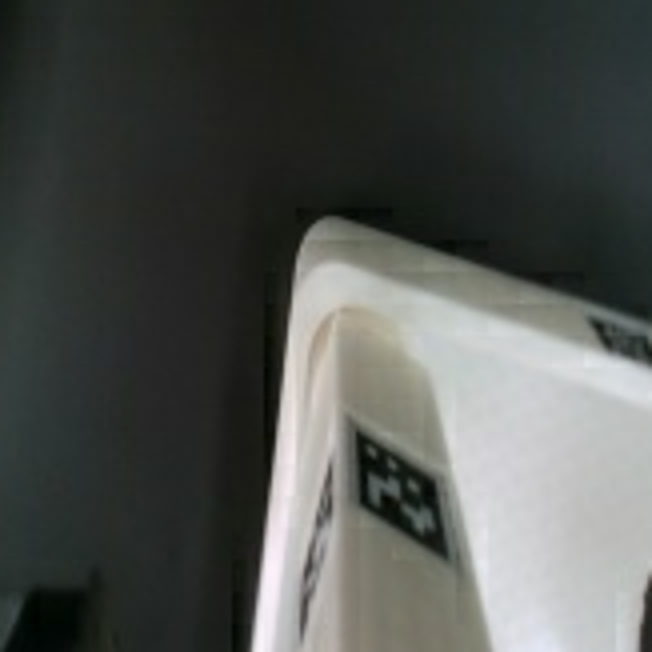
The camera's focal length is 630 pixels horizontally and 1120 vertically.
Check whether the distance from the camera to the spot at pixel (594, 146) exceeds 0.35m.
Nope

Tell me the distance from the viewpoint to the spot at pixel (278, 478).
0.202m

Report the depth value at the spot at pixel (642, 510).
0.226m

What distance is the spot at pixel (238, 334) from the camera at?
0.219m

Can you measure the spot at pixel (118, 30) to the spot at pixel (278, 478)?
0.095m

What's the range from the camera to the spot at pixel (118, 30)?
0.201m

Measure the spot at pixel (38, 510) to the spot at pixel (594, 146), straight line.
0.206m

